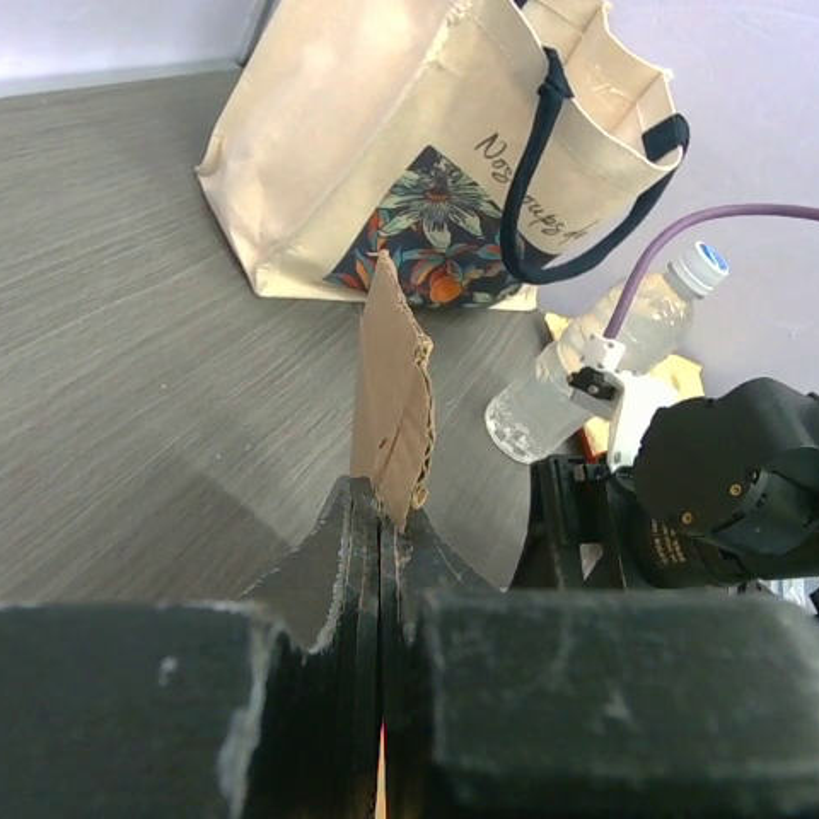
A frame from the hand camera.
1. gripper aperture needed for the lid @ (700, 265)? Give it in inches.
1.1
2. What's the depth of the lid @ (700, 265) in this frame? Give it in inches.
16.8
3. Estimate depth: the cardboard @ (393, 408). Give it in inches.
5.2
